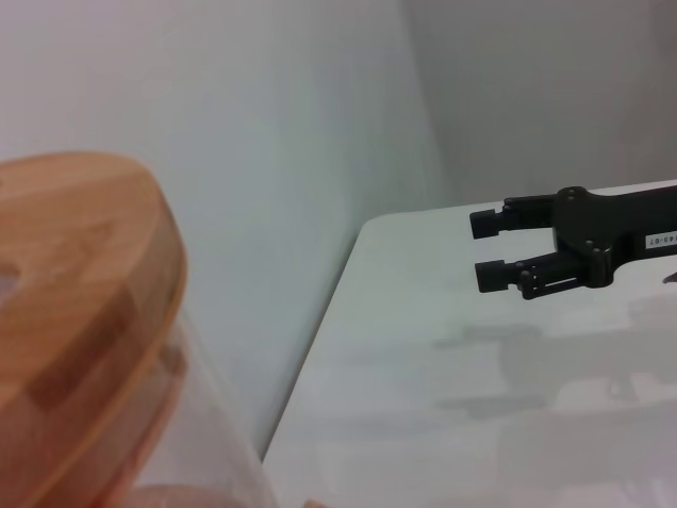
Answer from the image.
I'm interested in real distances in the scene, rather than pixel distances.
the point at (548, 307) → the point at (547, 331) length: 3 centimeters
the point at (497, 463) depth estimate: 40 centimeters
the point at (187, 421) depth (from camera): 38 centimeters
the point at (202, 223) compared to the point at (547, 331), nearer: The point at (202, 223)
